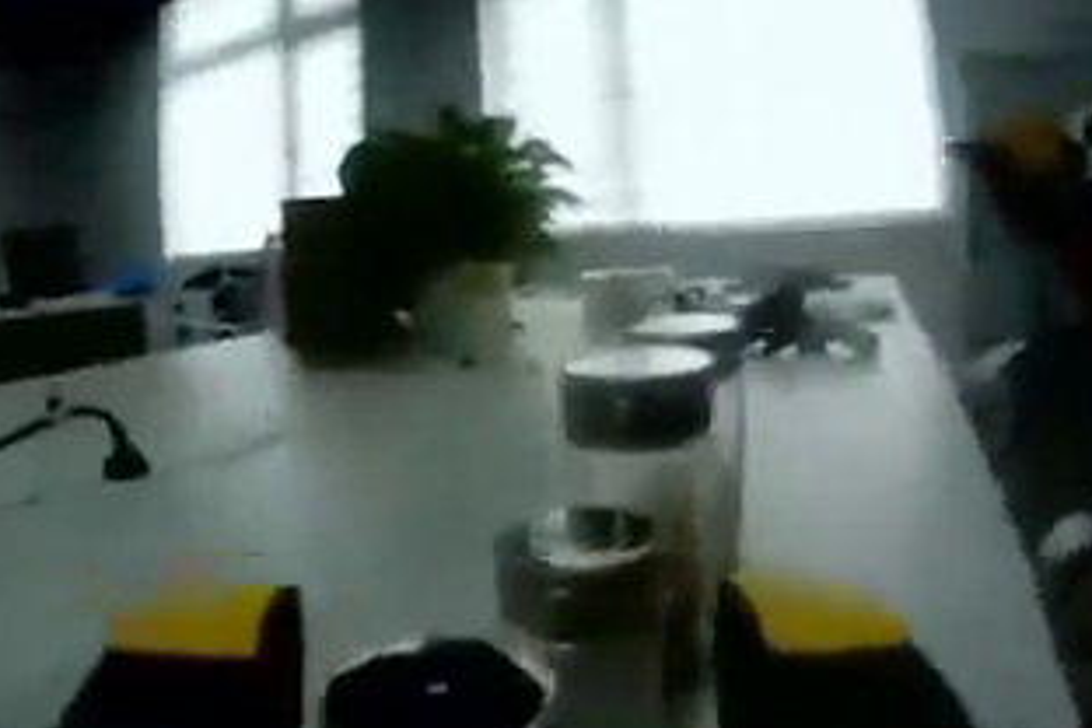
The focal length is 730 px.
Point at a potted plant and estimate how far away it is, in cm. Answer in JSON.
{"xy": [449, 204], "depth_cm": 111.0}
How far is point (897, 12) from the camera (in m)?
2.22
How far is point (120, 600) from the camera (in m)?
0.31
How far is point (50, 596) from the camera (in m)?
0.30
